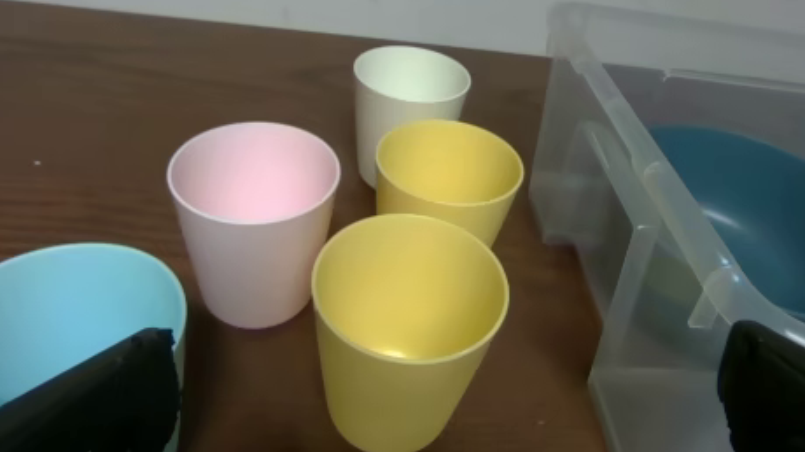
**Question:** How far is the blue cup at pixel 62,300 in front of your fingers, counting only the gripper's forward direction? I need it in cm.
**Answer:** Close to 9.2 cm.

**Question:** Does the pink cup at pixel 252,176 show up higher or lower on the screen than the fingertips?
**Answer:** In the photo, the pink cup at pixel 252,176 appears higher than the fingertips.

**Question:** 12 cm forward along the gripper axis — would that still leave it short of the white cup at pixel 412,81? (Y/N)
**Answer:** Y

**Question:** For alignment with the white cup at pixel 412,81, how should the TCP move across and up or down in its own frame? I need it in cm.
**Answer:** The gripper should go 1.8 cm to the left and 5.5 cm down.

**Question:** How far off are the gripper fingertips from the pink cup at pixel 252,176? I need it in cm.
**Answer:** I estimate 22.2 cm.

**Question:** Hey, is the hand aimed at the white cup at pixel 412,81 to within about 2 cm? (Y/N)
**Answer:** N

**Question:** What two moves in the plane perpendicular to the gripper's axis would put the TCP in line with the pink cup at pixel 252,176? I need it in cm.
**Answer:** To line the gripper up with the pink cup at pixel 252,176 in its own frame, it should move 9.6 cm to the left and 6.8 cm down.

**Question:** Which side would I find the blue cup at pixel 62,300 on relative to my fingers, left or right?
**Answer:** From what I can see, left.

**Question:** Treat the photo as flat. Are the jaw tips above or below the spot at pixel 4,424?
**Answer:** The jaw tips appear above the spot at pixel 4,424 in the photo.

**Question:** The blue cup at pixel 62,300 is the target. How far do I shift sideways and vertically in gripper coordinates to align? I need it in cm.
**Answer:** Aligning the claw with the blue cup at pixel 62,300 in the gripper's own frame takes 13.8 cm to the left and 6.8 cm down.

